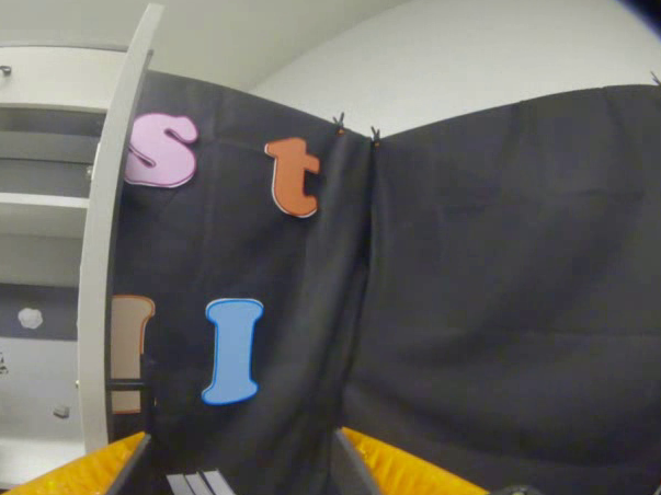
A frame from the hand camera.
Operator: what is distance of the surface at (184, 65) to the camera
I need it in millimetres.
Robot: 1840 millimetres
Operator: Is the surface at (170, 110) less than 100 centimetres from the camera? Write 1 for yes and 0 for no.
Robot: 1
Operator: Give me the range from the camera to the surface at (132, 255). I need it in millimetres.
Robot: 626 millimetres
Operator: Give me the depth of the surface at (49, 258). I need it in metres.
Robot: 0.501 metres
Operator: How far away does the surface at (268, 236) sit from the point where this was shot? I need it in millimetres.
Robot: 851 millimetres
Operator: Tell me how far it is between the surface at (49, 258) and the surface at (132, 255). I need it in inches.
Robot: 6.8 inches
